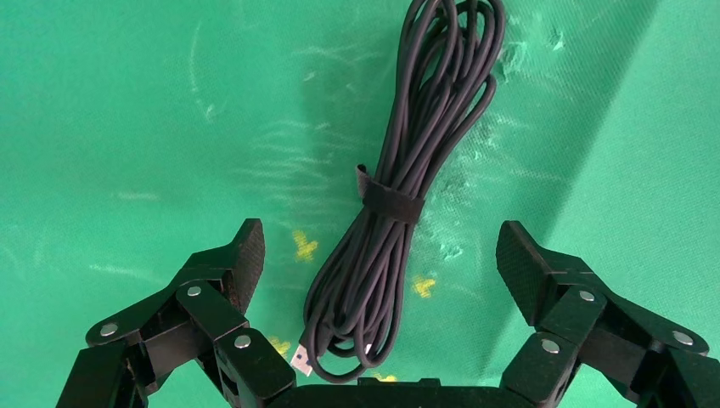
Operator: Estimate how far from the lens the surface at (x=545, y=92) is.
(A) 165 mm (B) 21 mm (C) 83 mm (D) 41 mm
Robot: A
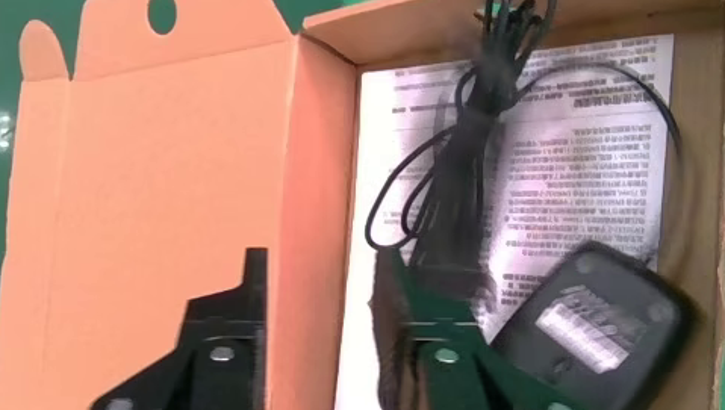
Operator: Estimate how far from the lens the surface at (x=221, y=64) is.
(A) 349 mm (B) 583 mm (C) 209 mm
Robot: A
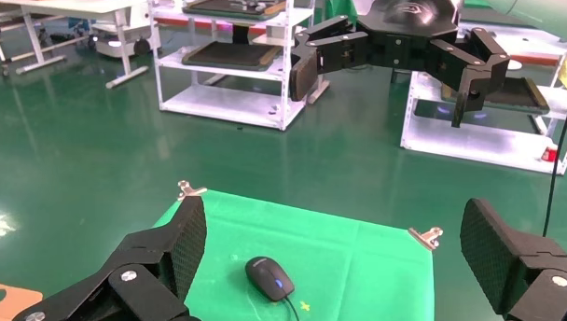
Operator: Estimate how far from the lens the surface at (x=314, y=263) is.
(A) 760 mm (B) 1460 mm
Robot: A
